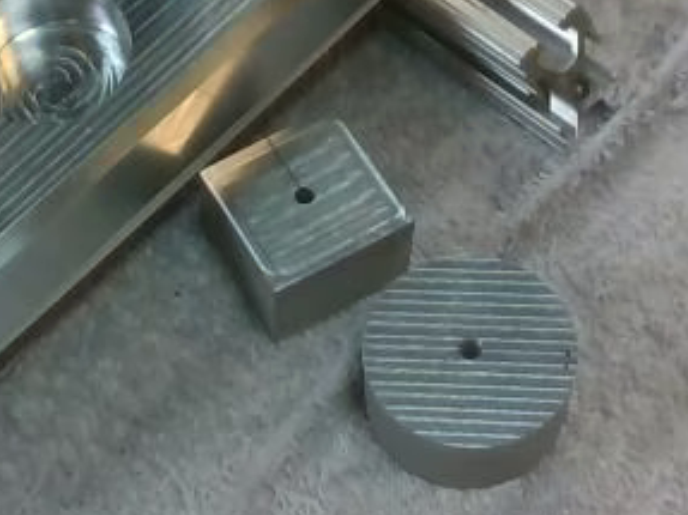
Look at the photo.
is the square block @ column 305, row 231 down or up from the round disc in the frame up
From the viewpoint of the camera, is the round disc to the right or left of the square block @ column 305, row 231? right
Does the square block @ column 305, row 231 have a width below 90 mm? yep
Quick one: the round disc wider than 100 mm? nope
